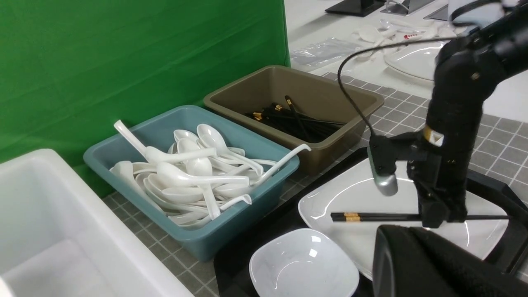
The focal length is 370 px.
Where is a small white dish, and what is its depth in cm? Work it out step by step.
Location: (303, 266)
Edges: (249, 262), (353, 262)
Size in the image = 353 - 249 = 104 px
Real size ~ 13.4 cm
Depth = focal length * real size / size in the image = 370 * 13.4 / 104 = 47.7 cm
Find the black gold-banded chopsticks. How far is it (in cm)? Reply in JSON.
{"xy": [379, 216], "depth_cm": 56.9}
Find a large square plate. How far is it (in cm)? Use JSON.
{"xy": [342, 198], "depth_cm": 60.7}
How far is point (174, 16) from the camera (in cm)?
65.8
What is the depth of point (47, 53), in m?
0.54
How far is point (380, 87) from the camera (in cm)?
91.9
